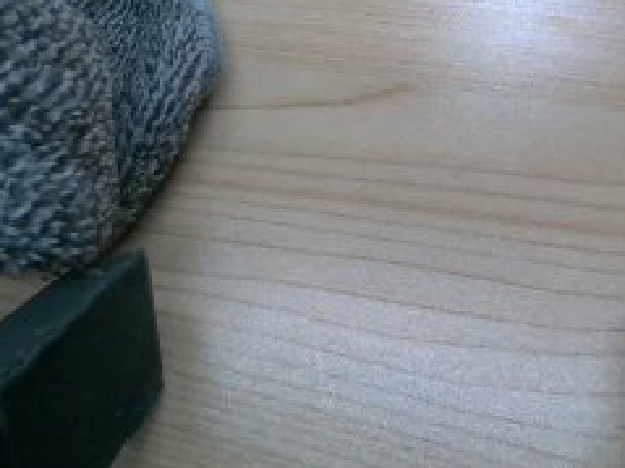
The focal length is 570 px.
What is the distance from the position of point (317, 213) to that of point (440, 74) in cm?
4.5

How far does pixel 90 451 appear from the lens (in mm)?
69

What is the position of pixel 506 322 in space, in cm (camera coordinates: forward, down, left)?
(9.9, 1.6, -3.5)

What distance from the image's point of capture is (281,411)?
0.315 feet

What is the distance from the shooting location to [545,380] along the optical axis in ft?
0.31

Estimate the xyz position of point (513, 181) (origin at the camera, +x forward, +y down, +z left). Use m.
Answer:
(0.112, -0.011, -0.041)

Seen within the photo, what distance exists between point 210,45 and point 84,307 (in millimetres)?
74

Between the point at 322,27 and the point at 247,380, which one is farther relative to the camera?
the point at 322,27

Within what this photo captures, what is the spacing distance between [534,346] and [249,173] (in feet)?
0.21

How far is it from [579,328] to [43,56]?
9.6 centimetres

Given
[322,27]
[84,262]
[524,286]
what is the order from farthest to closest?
1. [322,27]
2. [524,286]
3. [84,262]

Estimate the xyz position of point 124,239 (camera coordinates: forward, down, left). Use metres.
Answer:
(0.116, 0.001, 0.036)

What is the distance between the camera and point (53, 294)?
75mm

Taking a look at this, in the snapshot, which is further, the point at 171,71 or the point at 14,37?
the point at 171,71

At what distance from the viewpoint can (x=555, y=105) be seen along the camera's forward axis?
0.12 m

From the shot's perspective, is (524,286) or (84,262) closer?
(84,262)

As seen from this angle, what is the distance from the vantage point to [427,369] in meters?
0.10

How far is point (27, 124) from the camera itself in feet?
0.27

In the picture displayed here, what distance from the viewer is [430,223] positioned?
11.0 centimetres

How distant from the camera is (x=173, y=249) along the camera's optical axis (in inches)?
4.47

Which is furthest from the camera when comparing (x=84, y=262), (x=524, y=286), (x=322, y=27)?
(x=322, y=27)

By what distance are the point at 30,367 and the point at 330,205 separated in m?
0.07

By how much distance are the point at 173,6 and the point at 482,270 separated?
9.0cm
